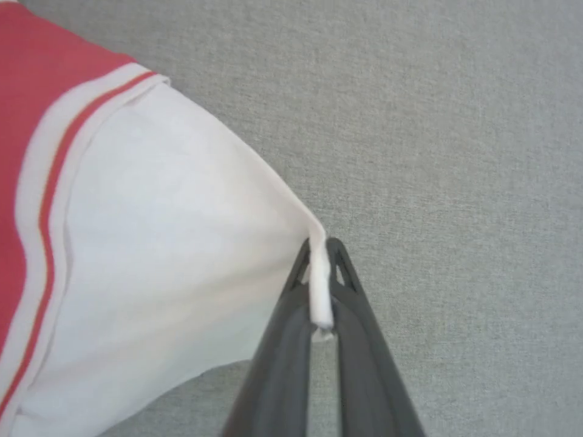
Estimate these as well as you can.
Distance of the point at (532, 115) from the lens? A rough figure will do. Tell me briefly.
Looks like 0.18 meters.
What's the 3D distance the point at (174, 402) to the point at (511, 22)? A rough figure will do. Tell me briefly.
I'd say 0.30 meters.
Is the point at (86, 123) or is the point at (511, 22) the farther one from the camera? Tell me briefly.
The point at (511, 22).
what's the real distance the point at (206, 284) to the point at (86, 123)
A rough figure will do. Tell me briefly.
Around 0.09 meters, point to point.
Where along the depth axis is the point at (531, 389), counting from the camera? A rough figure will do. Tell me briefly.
Looks like 0.16 meters.
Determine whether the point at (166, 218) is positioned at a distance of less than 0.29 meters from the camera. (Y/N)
Y
